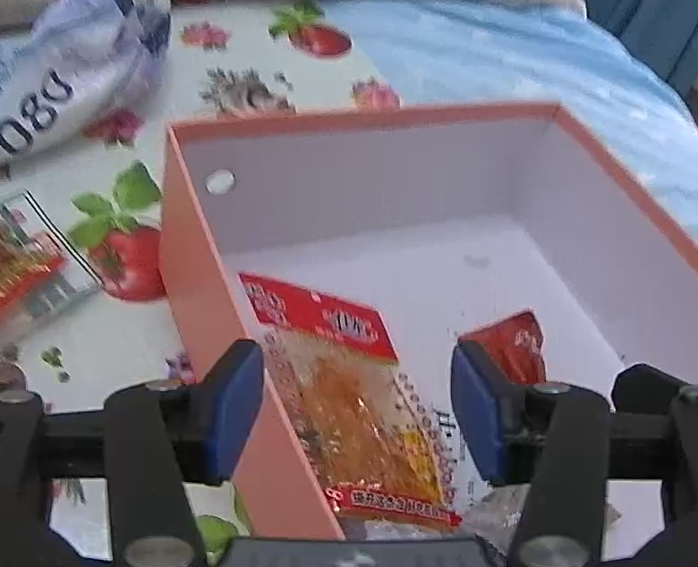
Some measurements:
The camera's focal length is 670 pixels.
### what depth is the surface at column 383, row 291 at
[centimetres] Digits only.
47.1

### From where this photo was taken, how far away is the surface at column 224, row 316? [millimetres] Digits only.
299

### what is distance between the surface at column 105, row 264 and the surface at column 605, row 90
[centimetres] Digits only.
65.8

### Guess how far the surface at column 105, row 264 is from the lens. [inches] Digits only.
16.7

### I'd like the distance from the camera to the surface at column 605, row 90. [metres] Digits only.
0.792

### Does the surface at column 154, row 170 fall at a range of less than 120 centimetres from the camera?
yes

